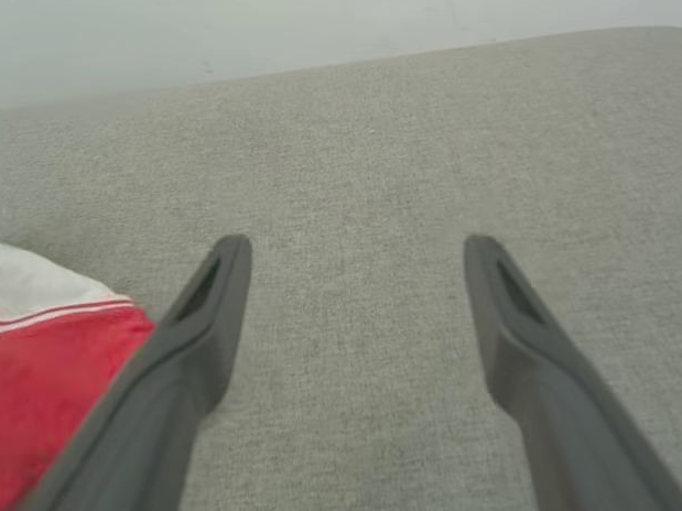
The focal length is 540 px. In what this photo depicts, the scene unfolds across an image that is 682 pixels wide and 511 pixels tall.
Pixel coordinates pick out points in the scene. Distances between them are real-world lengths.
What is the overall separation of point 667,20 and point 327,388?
58.7 centimetres

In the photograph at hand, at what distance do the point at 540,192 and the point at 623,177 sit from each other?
4.5cm

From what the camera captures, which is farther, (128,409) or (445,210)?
(445,210)

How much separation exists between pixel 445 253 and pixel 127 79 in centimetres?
48.1

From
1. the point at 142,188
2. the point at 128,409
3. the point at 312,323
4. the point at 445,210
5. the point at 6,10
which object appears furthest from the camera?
the point at 6,10

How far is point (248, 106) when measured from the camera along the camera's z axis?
0.380 m

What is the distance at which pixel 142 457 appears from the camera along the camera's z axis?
0.227ft

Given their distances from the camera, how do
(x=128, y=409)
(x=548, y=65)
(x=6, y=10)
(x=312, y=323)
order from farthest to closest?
(x=6, y=10), (x=548, y=65), (x=312, y=323), (x=128, y=409)

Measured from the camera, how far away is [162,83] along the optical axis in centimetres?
58.9

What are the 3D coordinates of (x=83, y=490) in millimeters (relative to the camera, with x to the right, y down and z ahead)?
(-30, 27, 64)

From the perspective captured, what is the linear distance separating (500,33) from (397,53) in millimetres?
113

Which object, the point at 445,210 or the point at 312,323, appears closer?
the point at 312,323

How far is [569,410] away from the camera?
2.82 inches

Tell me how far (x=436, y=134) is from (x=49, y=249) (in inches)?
8.79

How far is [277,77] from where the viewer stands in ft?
1.367

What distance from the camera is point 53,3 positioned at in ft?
1.719

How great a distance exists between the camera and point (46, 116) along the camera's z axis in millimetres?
412

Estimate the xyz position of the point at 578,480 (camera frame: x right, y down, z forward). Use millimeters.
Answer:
(28, 27, 64)

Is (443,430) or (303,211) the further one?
(303,211)

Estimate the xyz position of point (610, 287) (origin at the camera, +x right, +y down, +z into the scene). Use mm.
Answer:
(115, 14, 227)

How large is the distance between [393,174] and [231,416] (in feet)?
0.501

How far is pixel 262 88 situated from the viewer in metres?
0.402

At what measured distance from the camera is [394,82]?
1.241 feet
